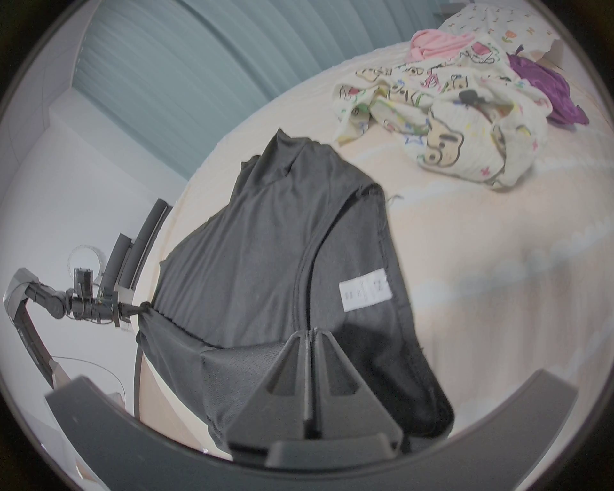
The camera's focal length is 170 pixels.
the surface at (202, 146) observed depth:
160.8 centimeters
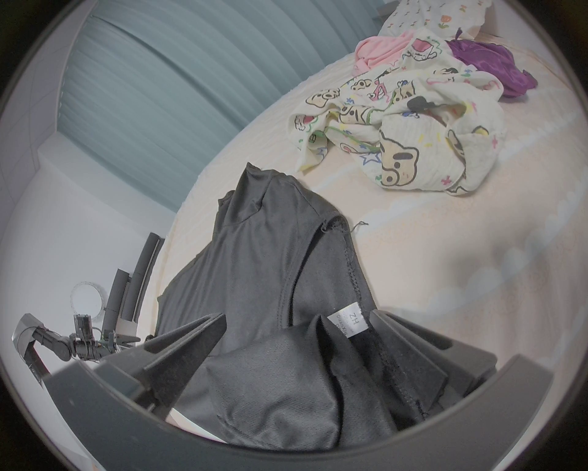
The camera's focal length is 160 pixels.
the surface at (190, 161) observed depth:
154.4 centimeters
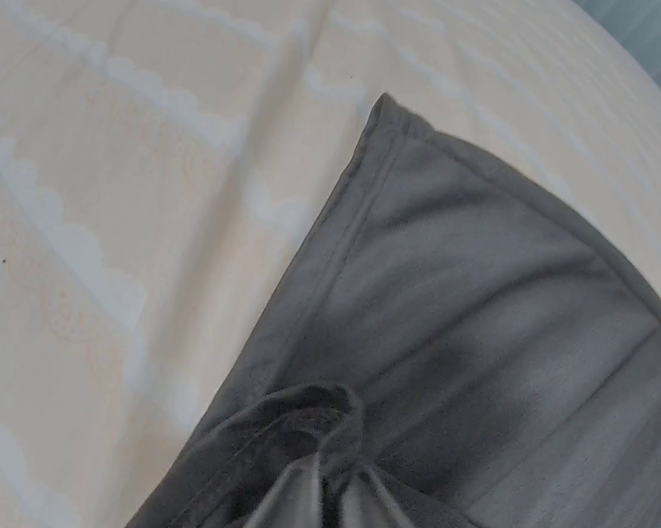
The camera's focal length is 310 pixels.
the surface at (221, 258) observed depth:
11.2 centimeters
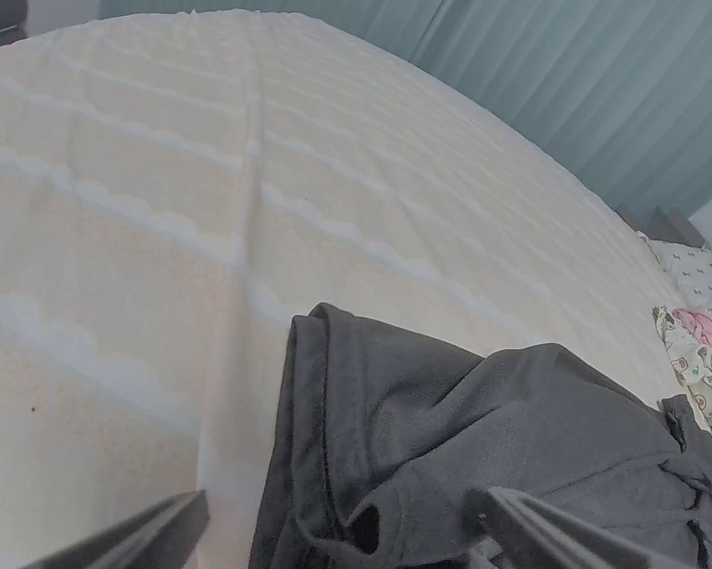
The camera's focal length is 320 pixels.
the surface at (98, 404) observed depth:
8.6 centimeters
